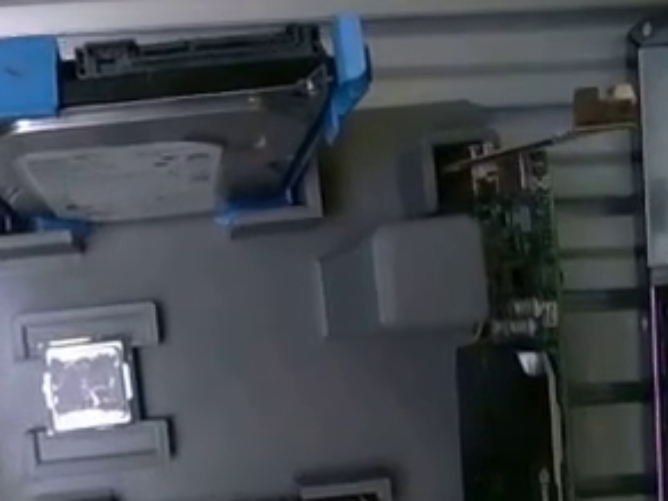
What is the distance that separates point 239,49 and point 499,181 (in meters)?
0.130

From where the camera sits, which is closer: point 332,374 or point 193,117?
point 193,117

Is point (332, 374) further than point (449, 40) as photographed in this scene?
No

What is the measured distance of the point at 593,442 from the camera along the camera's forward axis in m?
0.396

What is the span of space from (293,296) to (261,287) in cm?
1.4

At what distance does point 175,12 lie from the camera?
0.382 metres

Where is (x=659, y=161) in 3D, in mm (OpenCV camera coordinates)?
(130, -35, 400)

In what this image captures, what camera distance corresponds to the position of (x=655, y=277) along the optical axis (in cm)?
39.2

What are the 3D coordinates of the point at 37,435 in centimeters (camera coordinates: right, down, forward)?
(-11.6, 7.3, 34.0)

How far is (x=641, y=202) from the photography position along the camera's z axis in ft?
1.338

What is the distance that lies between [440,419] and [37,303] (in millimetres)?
170

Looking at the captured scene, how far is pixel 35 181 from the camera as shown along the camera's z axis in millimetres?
272

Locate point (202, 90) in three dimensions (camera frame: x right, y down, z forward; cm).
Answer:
(-3.3, -3.9, 22.4)

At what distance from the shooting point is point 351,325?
31.8 cm

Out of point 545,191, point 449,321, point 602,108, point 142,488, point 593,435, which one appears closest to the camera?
point 449,321

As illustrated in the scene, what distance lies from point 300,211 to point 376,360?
7.5cm

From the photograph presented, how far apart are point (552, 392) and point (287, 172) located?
0.373 feet

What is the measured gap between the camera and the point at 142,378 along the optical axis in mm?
357

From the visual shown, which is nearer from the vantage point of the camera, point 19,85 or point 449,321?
point 19,85

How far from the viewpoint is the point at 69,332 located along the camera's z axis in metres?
0.345

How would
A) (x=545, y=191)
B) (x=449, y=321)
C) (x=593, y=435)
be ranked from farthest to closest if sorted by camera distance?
(x=593, y=435)
(x=545, y=191)
(x=449, y=321)

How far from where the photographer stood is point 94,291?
35.6cm
